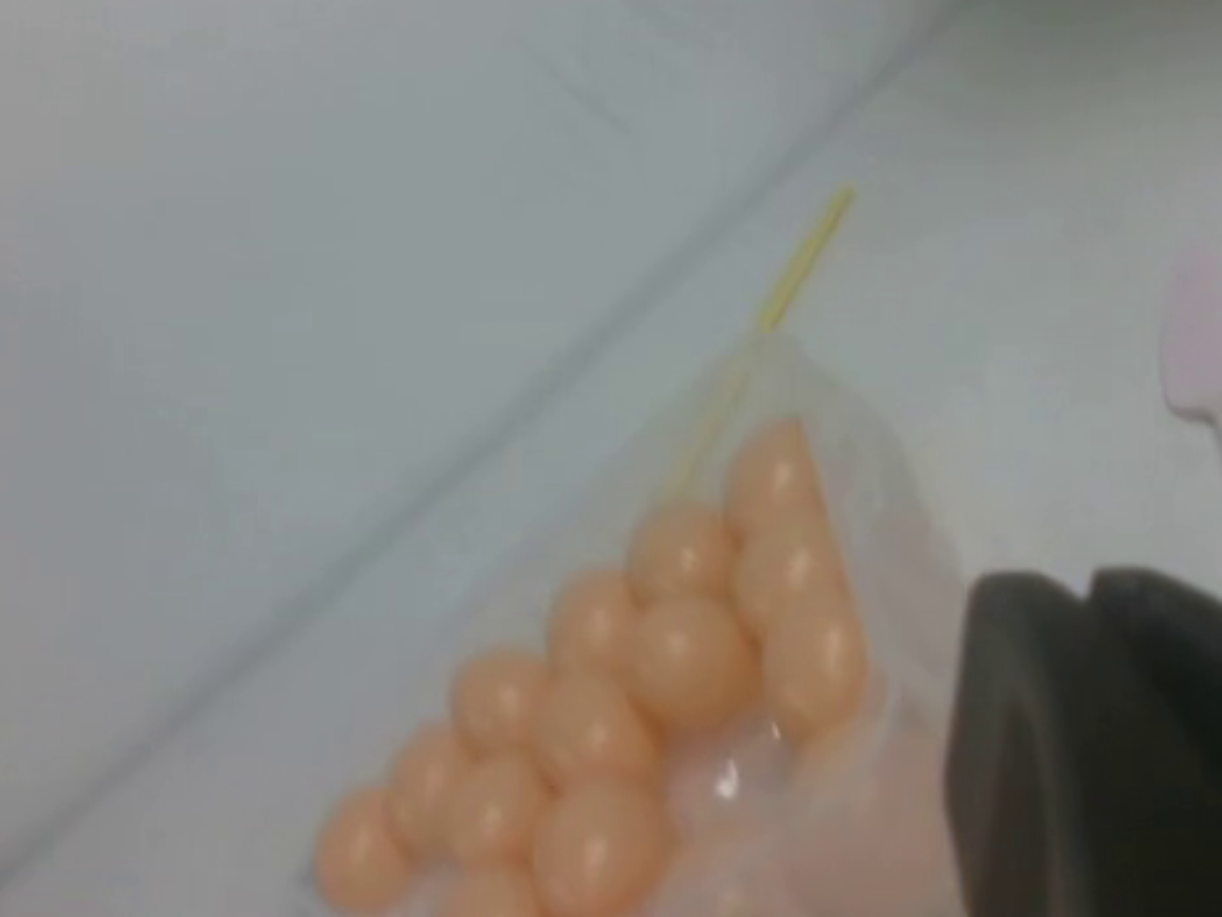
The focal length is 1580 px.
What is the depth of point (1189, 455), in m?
0.43
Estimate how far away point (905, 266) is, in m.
0.63
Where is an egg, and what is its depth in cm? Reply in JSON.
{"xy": [361, 865], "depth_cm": 61.6}
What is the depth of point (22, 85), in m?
0.73
